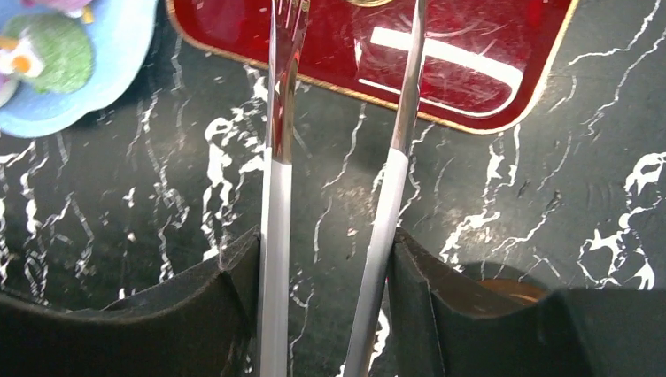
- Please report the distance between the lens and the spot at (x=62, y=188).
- About 32.9 centimetres from the camera.
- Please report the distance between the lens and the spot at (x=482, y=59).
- About 23.6 centimetres from the camera.
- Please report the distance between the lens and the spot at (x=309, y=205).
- About 28.6 centimetres from the camera.
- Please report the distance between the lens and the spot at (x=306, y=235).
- About 29.2 centimetres from the camera.
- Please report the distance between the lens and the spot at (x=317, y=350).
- About 31.3 centimetres from the camera.
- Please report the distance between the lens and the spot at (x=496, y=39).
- About 23.2 centimetres from the camera.
